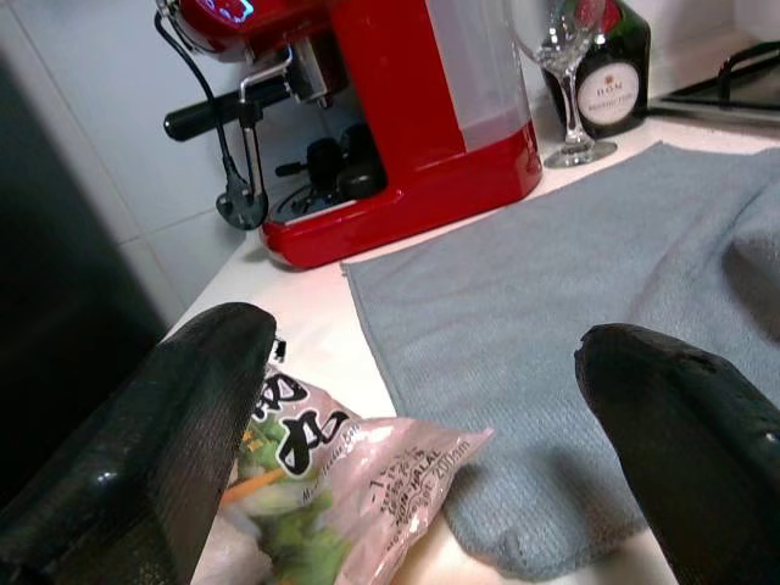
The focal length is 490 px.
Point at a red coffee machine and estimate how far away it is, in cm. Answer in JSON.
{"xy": [443, 151], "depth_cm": 38.7}
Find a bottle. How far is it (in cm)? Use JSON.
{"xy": [613, 67], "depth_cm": 44.7}
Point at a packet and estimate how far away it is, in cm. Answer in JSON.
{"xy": [336, 490], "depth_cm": 15.3}
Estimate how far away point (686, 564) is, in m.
0.07
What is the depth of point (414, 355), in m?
0.24
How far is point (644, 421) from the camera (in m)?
0.08
